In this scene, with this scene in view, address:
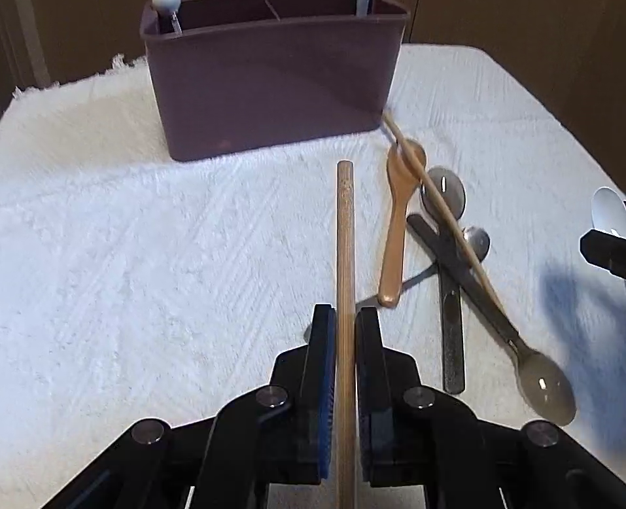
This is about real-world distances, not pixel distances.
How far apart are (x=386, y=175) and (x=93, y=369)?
0.782 ft

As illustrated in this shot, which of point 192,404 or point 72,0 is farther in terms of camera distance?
point 72,0

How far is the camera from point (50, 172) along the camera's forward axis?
277mm

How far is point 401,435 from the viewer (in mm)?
72

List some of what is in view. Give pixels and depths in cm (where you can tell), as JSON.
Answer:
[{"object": "purple caddy", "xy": [272, 77], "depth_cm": 25.4}, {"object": "wooden chopstick", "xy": [345, 241]}]

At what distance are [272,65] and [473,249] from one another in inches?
7.13

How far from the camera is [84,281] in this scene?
22.4 centimetres

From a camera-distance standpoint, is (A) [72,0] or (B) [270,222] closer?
(B) [270,222]

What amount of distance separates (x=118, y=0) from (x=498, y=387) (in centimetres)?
98.4

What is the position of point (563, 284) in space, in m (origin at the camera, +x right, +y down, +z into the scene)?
(0.174, 0.025, 0.243)

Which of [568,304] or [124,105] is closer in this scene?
[568,304]

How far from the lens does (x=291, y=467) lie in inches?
2.66

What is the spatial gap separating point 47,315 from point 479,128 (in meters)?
0.378

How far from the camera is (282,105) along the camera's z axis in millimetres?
277

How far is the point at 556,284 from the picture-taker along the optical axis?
0.243 m

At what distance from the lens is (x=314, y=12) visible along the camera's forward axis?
28.8 cm

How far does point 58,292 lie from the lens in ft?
0.715

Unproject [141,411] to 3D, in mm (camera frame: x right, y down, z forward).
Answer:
(-89, 82, 184)
